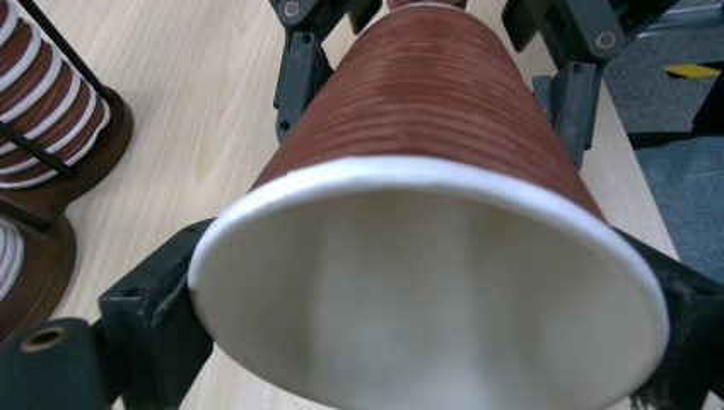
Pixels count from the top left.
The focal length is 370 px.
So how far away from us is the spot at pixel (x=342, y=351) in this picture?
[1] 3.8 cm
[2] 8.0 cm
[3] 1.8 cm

[2] 8.0 cm

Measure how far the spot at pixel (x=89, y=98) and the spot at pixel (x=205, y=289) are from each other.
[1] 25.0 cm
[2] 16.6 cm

[1] 25.0 cm

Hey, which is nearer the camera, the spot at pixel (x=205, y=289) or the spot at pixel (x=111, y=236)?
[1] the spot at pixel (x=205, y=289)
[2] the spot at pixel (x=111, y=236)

[1] the spot at pixel (x=205, y=289)

